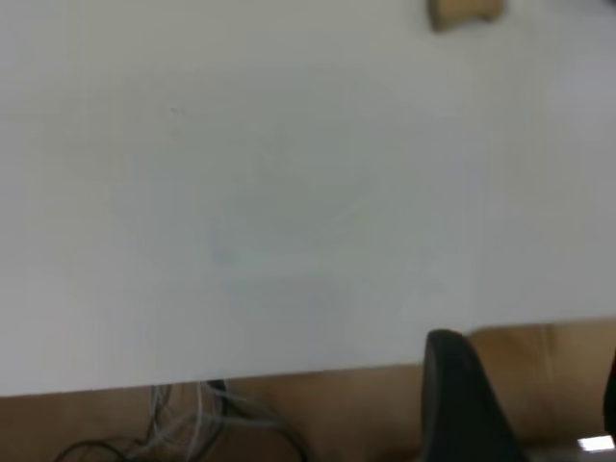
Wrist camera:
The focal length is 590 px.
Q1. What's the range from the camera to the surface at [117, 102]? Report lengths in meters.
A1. 0.533 meters.

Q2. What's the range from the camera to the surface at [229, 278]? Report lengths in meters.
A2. 0.500 meters.

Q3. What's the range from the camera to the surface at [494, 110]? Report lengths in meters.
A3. 0.529 meters.

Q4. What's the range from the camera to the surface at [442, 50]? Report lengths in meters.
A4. 0.541 meters.

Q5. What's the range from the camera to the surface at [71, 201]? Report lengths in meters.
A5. 0.515 meters.

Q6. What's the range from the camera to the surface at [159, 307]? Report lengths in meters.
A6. 0.496 meters.

